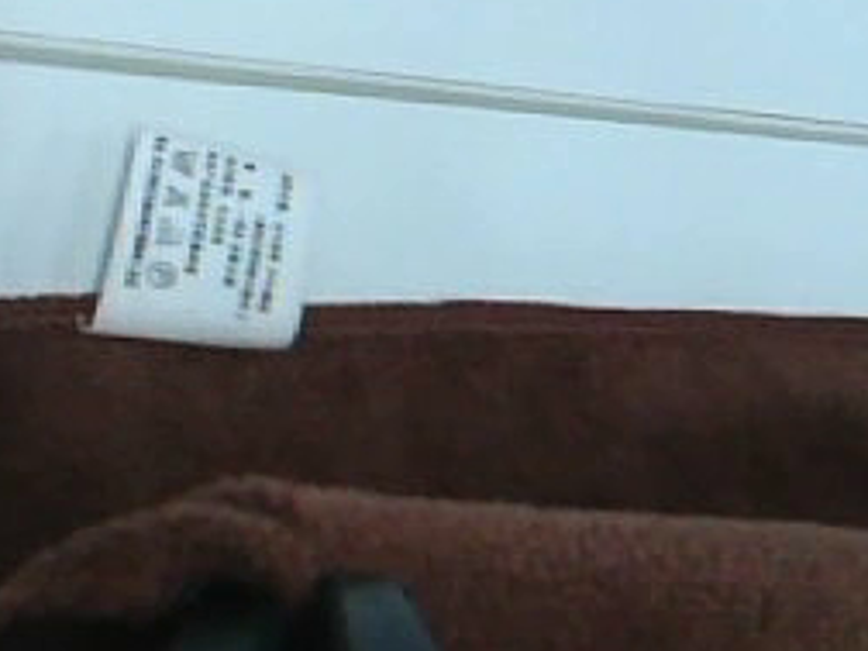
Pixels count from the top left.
Prompt: how wide would u say the small white printed tag is
Response: around 2.8 cm

Prompt: Along the viewing direction, how far away is the small white printed tag?
Response: around 23.2 cm

